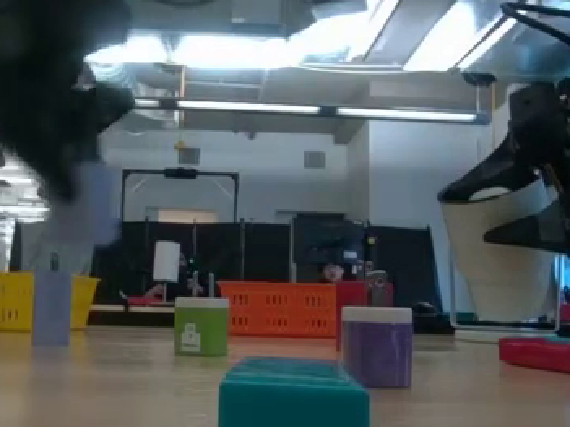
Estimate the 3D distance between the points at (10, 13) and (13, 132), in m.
0.082
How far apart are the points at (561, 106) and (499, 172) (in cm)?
9.2
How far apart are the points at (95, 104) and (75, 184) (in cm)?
7.0
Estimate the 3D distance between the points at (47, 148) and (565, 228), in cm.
45.9
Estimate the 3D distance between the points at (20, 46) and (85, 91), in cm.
6.7
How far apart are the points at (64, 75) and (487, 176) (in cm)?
36.4
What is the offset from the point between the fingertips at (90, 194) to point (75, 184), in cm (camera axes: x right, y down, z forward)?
-0.5, -0.5, -1.7
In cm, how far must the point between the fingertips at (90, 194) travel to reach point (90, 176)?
2.0
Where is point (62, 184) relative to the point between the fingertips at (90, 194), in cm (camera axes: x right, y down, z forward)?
-1.5, -0.5, -1.5
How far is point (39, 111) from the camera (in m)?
0.343
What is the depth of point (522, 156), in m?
0.439
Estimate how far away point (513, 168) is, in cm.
44.1
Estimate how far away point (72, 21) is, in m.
0.339
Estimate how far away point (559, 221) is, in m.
0.498
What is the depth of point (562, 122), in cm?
48.6
